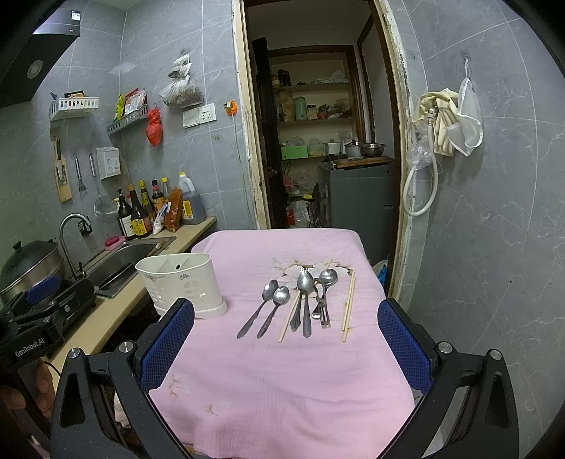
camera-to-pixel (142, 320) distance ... 18.9 inches
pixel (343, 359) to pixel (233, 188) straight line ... 34.5 inches
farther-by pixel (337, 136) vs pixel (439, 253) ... 47.8 inches
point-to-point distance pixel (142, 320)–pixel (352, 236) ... 27.3 inches
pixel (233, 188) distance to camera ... 38.7 inches
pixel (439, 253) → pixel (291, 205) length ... 56.1 inches
